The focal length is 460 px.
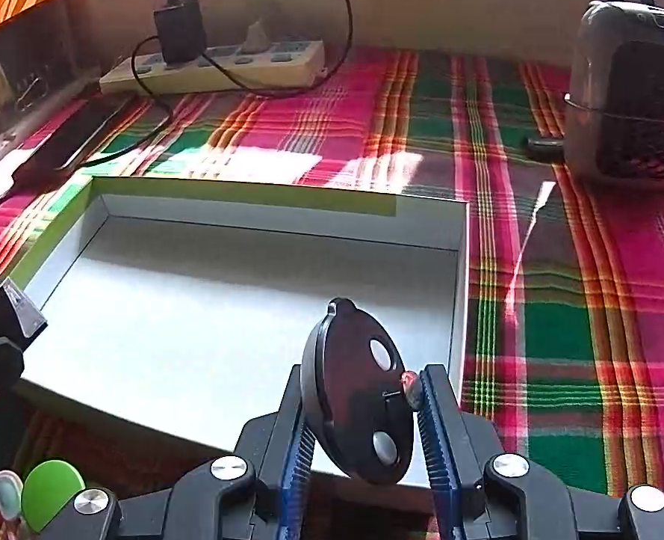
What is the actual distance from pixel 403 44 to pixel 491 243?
1.117ft

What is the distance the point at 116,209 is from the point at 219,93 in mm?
196

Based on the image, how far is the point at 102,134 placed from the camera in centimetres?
39.1

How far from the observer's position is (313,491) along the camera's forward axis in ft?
0.514

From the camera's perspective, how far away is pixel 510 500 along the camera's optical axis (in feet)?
0.231

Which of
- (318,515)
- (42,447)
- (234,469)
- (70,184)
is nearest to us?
(234,469)

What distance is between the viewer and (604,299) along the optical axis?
0.717 ft

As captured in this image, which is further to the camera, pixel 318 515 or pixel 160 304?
pixel 160 304

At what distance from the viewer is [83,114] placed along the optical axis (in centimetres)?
42.1

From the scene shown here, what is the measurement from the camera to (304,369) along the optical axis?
0.099 meters

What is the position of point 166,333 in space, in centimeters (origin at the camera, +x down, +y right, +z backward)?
(3.3, -8.6, -22.7)

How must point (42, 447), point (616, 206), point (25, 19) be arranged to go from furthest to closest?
point (25, 19) → point (616, 206) → point (42, 447)

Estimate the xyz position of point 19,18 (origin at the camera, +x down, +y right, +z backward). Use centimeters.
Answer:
(-31.7, -40.9, -42.2)

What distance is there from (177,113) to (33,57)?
0.979 ft

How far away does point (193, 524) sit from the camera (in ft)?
0.213

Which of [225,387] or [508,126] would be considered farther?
[508,126]

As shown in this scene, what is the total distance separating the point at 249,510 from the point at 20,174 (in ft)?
1.334

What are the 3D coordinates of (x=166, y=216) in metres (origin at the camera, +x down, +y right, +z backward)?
(-0.034, -0.109, -0.286)

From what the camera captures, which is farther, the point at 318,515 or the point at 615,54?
the point at 615,54

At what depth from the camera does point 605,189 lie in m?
0.286

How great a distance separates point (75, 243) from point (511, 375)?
27.0cm

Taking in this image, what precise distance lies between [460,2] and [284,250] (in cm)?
37.3

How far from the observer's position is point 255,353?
0.706ft
